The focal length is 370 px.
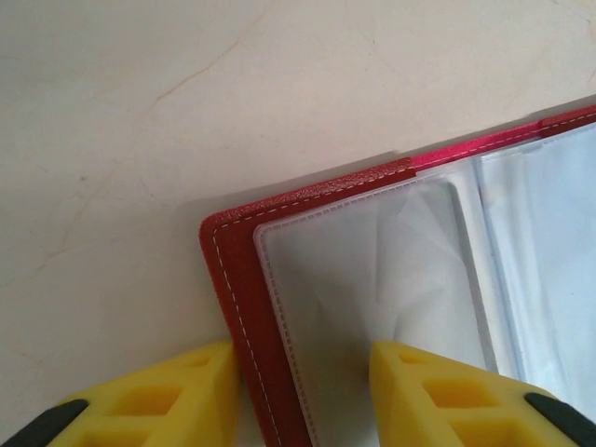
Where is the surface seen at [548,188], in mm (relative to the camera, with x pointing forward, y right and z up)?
(111, 77, 11)

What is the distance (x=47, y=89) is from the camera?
0.082 meters

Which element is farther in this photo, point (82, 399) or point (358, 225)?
point (358, 225)

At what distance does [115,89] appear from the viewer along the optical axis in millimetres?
85

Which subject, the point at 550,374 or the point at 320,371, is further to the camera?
the point at 550,374

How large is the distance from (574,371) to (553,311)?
0.022 meters

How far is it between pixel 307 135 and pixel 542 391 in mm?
73

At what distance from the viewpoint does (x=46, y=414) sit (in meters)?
0.059

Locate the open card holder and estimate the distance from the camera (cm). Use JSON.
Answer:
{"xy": [237, 298], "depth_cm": 8.7}

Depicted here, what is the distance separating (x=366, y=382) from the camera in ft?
0.322

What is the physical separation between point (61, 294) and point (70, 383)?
0.86 inches

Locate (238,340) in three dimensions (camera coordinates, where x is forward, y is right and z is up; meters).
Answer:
(0.088, -0.014, -0.028)

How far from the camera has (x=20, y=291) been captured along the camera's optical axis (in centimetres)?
8.3

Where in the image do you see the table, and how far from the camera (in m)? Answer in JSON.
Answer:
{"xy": [139, 140], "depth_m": 0.087}

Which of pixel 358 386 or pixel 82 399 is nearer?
pixel 82 399

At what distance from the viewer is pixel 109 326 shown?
0.088 metres

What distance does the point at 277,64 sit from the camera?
9.2 cm

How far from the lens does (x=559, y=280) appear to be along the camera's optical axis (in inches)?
4.45

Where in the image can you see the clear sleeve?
[372,279]
